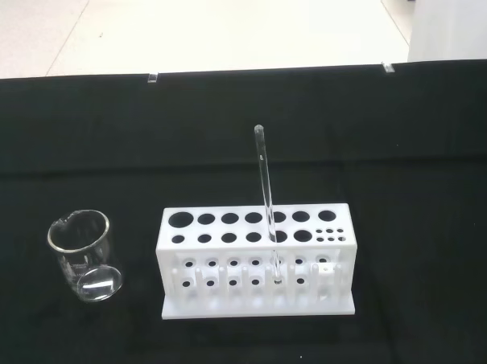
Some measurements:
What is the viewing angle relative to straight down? 50°
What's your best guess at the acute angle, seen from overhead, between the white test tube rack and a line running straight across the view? 1°
